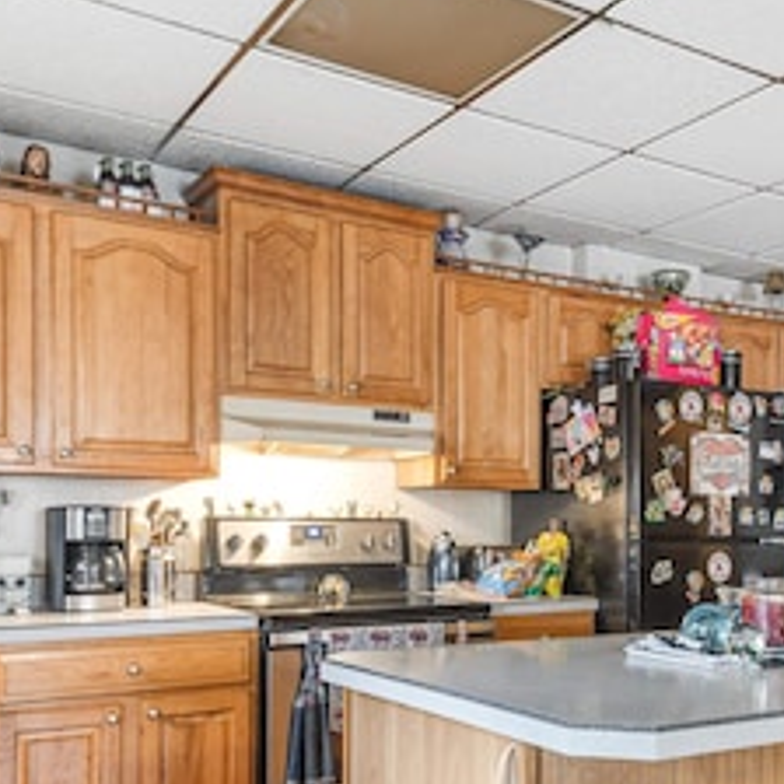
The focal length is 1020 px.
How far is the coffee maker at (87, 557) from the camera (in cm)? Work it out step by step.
Opposite edges: (87, 504), (87, 609)
Physical size ≈ 34.4 cm
Apparent size = 609 - 504 = 105 px
Distance from the camera = focal length * physical size / apparent size = 1020 * 34.4 / 105 = 334.2 cm
